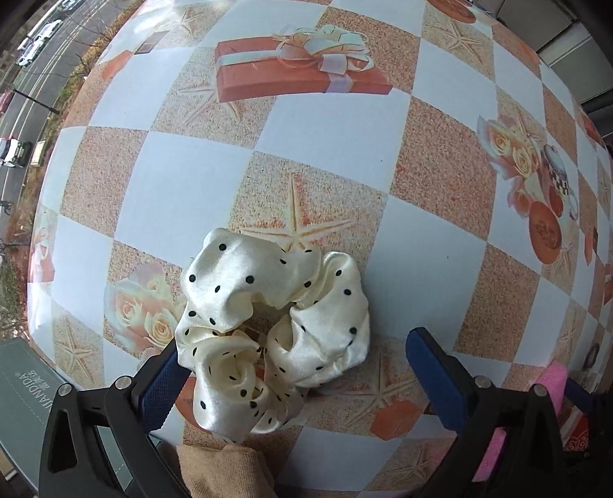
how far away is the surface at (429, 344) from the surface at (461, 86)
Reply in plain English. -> roughly 0.153 metres
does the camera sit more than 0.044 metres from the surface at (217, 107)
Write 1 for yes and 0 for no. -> 1
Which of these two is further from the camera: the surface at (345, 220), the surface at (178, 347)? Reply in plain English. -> The surface at (345, 220) is further.
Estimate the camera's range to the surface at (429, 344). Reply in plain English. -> That's 0.087 metres.
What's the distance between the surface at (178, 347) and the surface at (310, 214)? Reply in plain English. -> I get 0.080 metres.
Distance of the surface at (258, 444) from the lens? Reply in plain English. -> The depth is 0.106 metres.
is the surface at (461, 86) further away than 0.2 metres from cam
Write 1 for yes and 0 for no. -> 0
